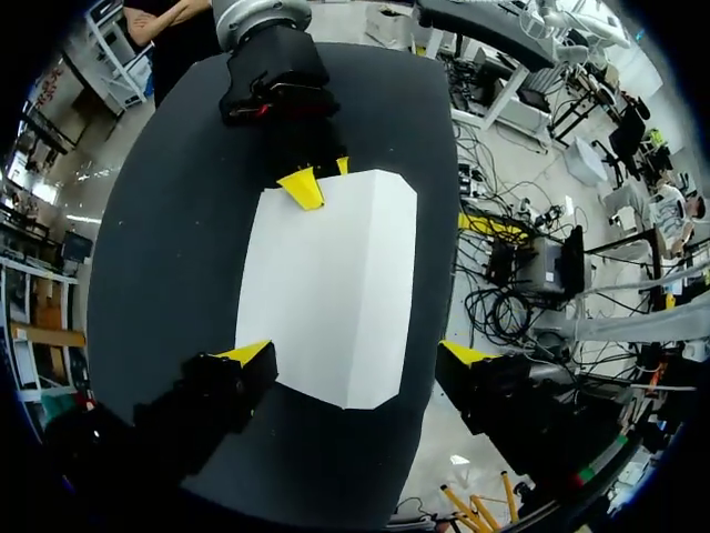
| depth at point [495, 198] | 113.9 cm |
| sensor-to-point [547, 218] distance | 108.2 cm |
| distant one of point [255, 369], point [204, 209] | point [204, 209] |
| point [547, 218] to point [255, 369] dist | 161.0 cm |
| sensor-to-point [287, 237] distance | 20.6 cm |
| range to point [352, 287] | 16.7 cm |
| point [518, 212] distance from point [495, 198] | 17.0 cm |
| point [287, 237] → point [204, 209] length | 18.0 cm |
